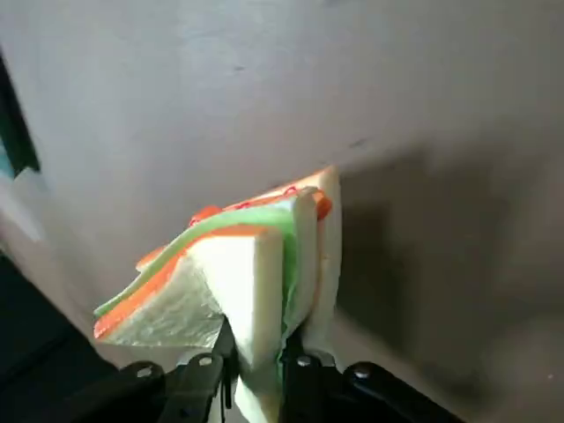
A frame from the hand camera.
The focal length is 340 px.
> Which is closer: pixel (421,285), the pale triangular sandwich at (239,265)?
the pale triangular sandwich at (239,265)
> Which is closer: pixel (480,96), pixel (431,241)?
pixel (480,96)
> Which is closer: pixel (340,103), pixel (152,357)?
pixel (340,103)
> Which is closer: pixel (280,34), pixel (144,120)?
pixel (280,34)
